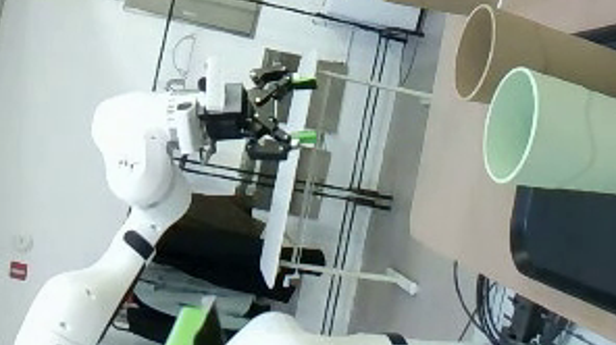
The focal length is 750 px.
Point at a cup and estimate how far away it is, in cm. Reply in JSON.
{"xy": [556, 136], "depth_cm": 51.0}
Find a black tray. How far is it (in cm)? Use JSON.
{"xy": [606, 250], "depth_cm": 66.5}
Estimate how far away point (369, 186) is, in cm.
437.0
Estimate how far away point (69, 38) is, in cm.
414.2
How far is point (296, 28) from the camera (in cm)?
446.8
